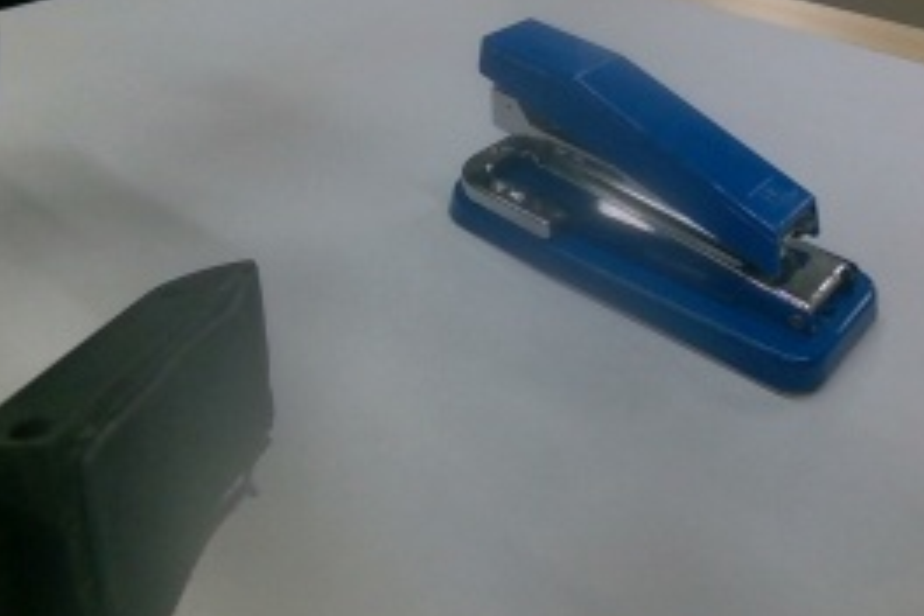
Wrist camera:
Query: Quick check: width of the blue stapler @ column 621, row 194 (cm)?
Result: 5.9 centimetres
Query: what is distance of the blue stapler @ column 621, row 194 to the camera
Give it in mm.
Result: 225 millimetres
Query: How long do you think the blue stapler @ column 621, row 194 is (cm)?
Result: 12.8 centimetres
